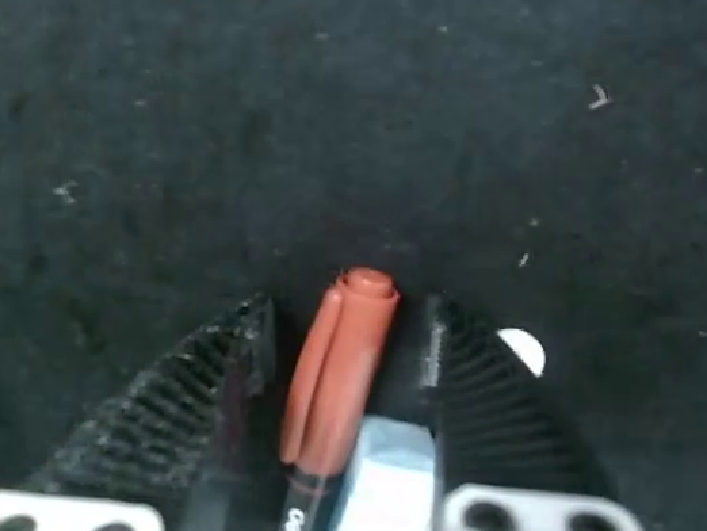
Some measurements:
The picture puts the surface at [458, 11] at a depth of 10.5 cm.
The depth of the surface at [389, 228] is 11.7 cm.
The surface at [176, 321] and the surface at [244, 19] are 6.0 cm apart.
